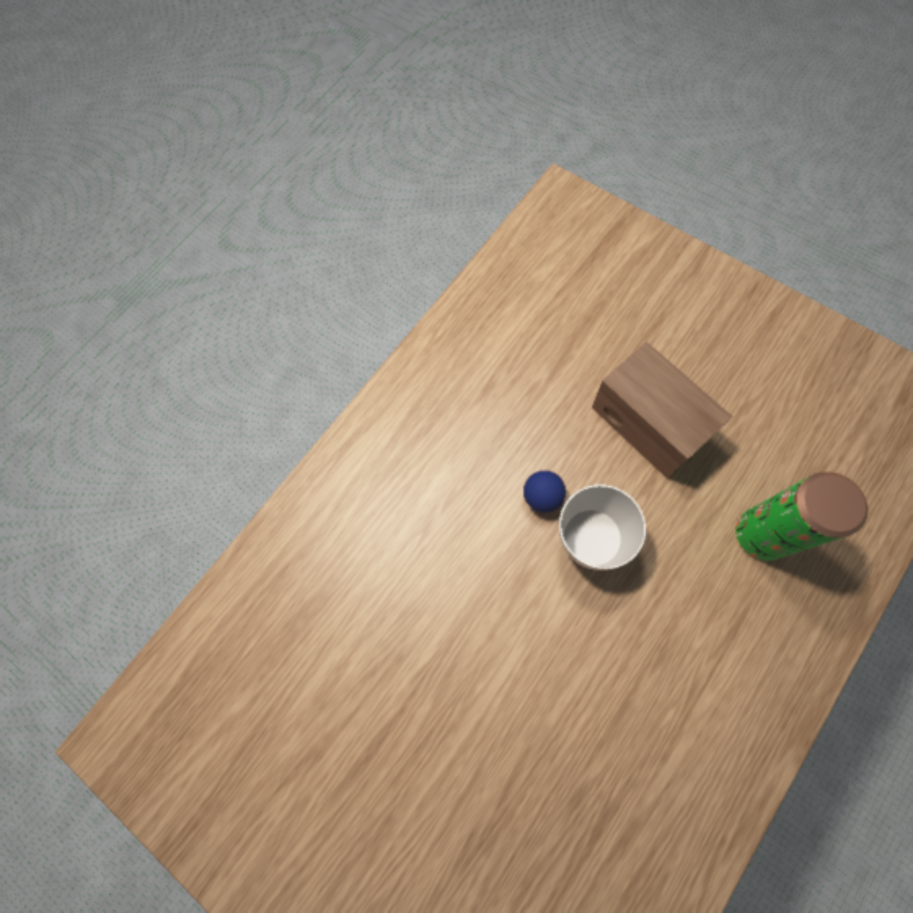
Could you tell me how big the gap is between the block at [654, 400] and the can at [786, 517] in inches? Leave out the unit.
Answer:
2.9
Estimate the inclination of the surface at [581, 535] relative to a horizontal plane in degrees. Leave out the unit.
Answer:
0
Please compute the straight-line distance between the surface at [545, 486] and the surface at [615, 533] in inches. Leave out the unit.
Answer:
3.5
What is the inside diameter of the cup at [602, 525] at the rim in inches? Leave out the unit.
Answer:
2.9
